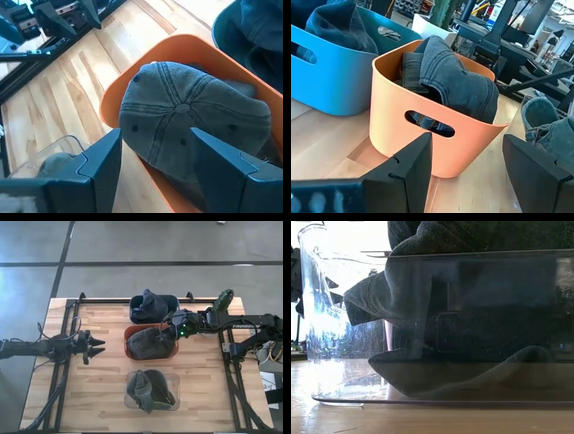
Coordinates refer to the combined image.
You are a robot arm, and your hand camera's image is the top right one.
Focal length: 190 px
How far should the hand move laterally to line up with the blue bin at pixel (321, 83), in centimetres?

left 18.1

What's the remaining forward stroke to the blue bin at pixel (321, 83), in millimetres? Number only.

145

